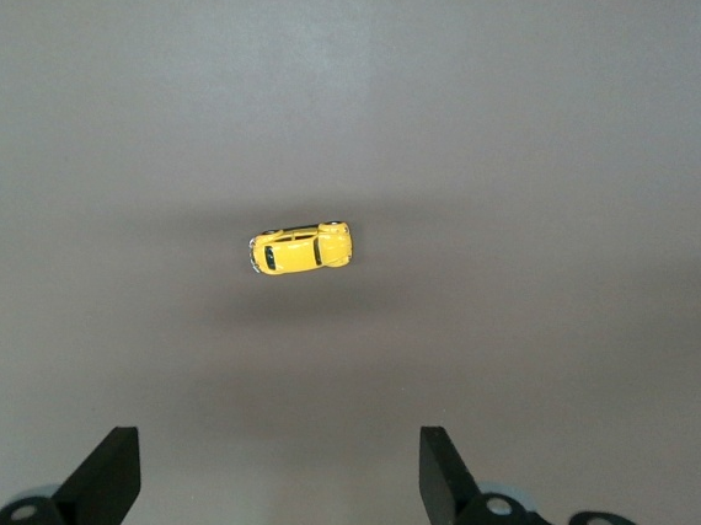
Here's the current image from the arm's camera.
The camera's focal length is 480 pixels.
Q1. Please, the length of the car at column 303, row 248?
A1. 110 mm

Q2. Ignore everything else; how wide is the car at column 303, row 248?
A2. 48 mm

